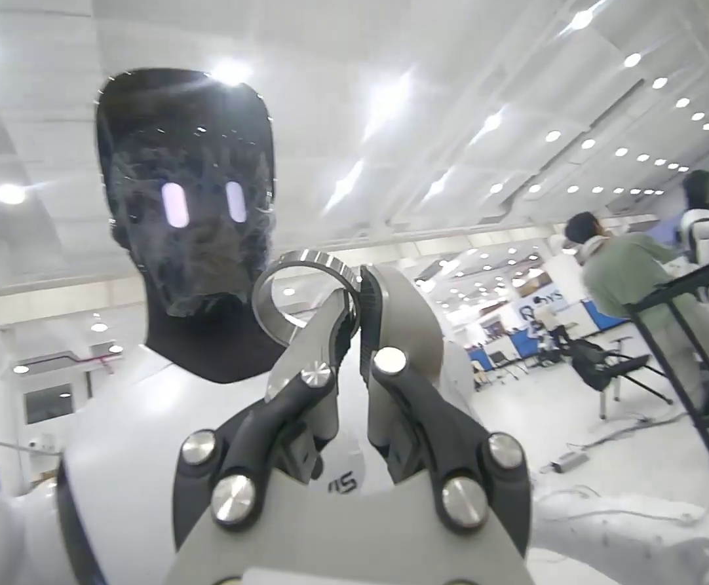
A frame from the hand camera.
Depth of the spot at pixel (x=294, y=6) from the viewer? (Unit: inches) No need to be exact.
110 in

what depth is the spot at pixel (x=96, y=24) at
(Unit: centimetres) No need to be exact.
253 cm

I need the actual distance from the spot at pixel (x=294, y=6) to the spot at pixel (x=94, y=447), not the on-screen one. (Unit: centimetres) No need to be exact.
386 cm

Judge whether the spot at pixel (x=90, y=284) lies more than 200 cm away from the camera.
yes

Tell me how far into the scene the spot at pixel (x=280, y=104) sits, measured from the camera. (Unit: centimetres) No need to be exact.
352 cm

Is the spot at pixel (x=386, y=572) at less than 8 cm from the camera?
yes

